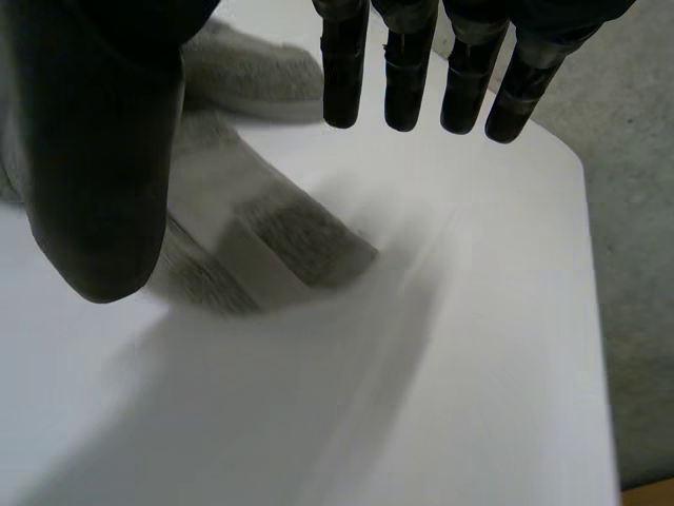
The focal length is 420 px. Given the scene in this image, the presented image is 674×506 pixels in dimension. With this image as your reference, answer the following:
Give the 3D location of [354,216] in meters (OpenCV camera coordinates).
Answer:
(0.012, -0.019, 0.241)

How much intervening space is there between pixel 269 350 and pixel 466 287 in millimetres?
139

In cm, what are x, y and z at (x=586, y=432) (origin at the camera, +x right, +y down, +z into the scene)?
(13.6, 9.8, 22.0)

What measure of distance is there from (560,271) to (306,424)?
0.853ft

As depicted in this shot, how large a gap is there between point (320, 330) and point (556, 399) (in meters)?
0.144

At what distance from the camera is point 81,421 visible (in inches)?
4.70

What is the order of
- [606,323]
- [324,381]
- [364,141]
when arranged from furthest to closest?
[606,323], [364,141], [324,381]

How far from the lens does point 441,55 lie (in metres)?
0.605

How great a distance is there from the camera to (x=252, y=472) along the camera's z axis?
133mm

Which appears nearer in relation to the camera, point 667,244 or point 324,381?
point 324,381

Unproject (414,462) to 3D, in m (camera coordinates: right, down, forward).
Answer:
(0.032, 0.083, 0.162)

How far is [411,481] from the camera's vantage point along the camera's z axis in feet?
0.514

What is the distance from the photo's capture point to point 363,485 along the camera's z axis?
14.7 cm

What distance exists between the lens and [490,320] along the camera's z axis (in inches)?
9.48

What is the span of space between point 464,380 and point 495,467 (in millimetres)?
39

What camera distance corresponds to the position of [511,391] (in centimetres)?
21.2

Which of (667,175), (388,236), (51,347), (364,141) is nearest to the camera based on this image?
(51,347)

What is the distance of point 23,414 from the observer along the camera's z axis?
114 mm

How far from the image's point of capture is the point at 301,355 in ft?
0.548

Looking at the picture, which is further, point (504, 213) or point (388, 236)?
point (504, 213)

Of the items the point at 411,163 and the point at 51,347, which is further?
the point at 411,163

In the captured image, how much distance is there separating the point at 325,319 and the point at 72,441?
0.330 ft

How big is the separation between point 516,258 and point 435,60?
36.9 cm
